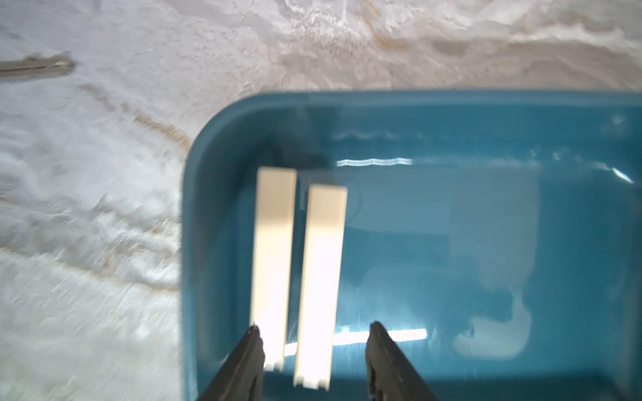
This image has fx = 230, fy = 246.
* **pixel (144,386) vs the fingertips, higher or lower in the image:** lower
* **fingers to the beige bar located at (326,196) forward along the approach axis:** 75 mm
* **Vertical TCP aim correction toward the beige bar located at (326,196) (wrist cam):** up
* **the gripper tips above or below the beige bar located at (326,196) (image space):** below
